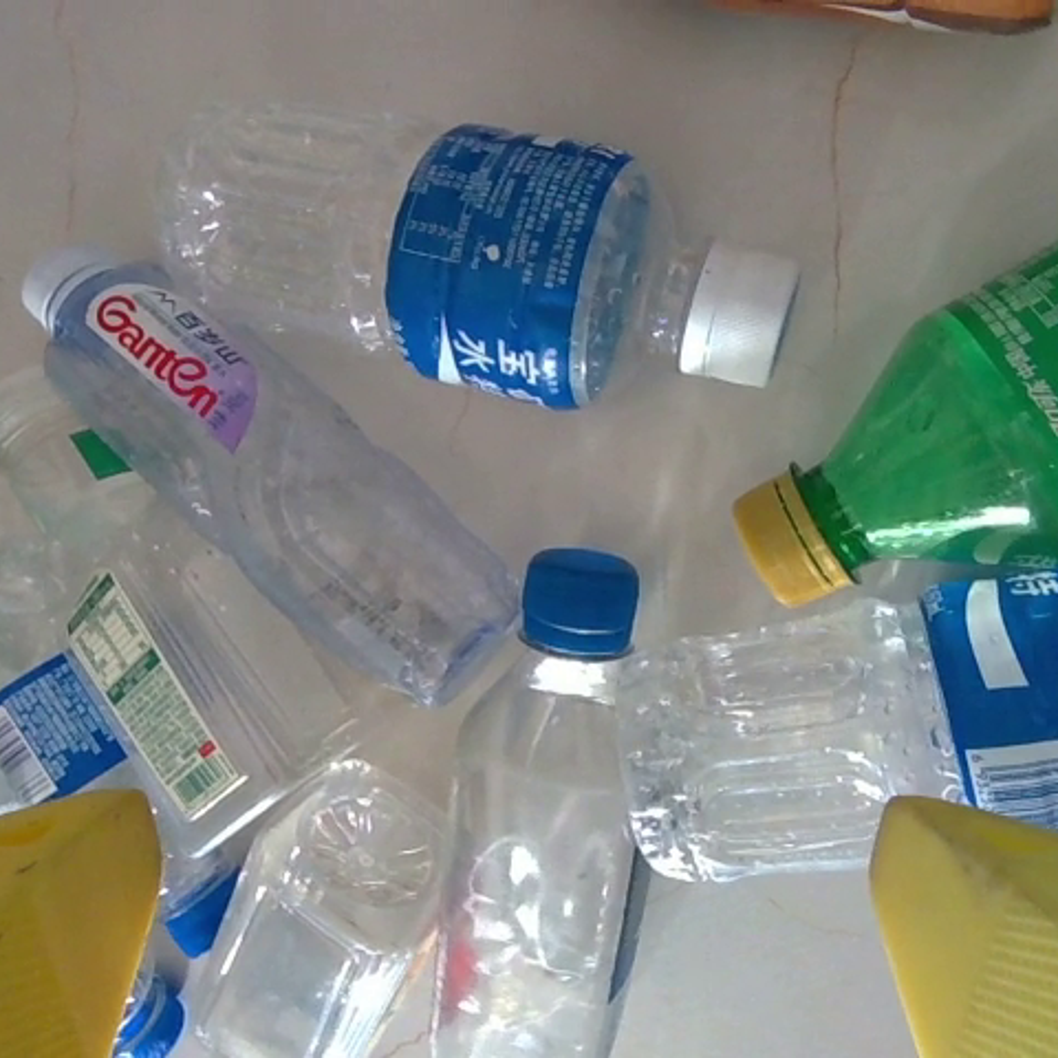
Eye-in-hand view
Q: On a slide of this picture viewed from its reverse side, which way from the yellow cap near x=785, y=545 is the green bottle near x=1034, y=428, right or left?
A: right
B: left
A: B
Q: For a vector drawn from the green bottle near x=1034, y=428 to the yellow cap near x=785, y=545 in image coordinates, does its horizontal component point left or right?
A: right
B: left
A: B
